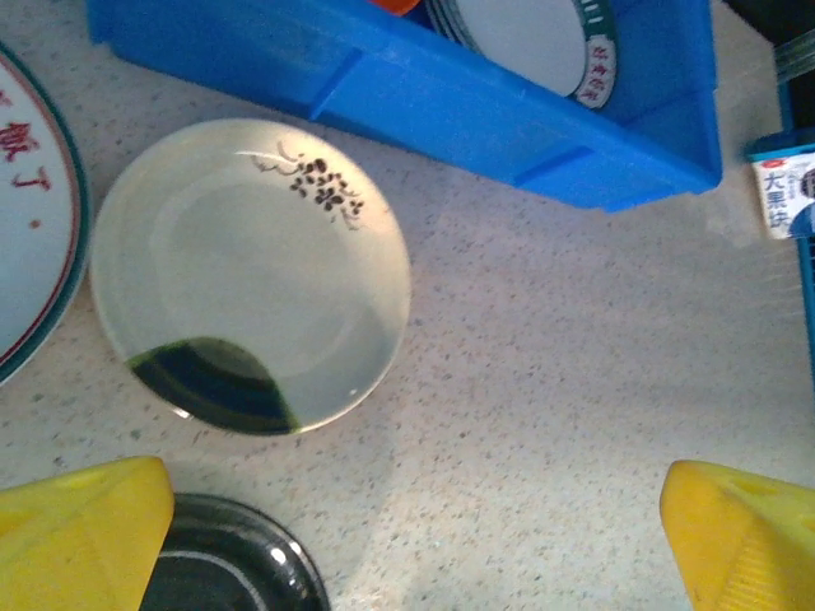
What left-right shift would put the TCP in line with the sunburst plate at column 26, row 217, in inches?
6 in left.
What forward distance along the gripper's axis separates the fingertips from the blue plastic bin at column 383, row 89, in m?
0.19 m.
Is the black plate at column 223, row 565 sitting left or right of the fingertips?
Left.
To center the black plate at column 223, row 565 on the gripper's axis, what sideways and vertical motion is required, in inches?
3 in left, 5 in down.
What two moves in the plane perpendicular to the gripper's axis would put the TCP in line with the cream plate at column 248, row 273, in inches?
3 in left, 1 in down.
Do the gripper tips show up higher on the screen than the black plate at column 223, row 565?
Yes.
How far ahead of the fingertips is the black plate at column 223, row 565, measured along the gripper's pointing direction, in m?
0.07 m.
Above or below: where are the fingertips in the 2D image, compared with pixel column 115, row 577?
Above.
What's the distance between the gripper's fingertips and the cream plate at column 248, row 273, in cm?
18 cm.
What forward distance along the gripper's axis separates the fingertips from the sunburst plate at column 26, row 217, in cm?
12 cm.
